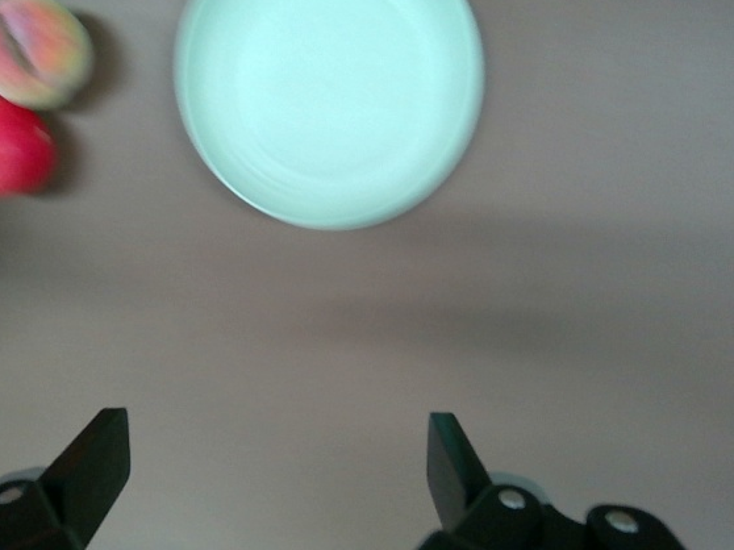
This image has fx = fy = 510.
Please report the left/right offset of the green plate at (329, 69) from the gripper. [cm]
Right: 2.4 cm
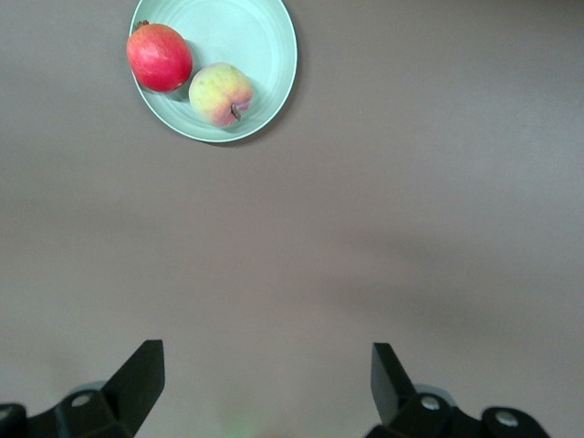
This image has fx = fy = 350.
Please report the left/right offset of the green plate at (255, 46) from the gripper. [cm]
Left: 3.9 cm
